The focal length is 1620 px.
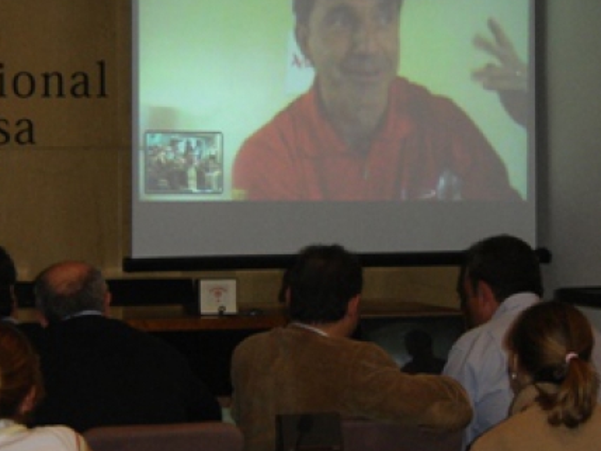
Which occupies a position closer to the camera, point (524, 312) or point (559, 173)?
point (524, 312)

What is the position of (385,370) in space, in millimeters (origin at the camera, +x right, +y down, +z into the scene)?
(211, 360, 4065)

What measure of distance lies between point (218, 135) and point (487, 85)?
1424mm

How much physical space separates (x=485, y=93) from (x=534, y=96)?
0.26 m

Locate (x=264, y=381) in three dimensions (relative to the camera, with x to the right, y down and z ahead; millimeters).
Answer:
(-93, 402, 4196)

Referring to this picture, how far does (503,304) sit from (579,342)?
4.09 ft

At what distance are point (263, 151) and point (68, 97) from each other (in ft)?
3.22

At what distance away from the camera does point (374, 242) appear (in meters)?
8.06

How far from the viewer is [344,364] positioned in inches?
161

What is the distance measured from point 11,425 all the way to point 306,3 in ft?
16.9

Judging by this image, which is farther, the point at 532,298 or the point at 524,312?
the point at 532,298

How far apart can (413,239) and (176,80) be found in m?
1.44

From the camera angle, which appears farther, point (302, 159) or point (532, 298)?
point (302, 159)

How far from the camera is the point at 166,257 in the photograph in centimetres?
776

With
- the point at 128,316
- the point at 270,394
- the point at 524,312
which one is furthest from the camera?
the point at 128,316

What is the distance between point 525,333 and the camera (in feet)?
11.1

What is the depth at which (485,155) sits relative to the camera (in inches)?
323

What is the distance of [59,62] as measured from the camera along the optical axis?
778 centimetres

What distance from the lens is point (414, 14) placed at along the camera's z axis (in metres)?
8.07

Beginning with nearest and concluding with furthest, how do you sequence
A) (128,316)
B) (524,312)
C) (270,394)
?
(524,312), (270,394), (128,316)

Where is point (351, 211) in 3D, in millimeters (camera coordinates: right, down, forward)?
(251, -69, 8019)

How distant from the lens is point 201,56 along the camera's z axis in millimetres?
7729

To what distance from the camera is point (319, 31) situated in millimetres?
7969
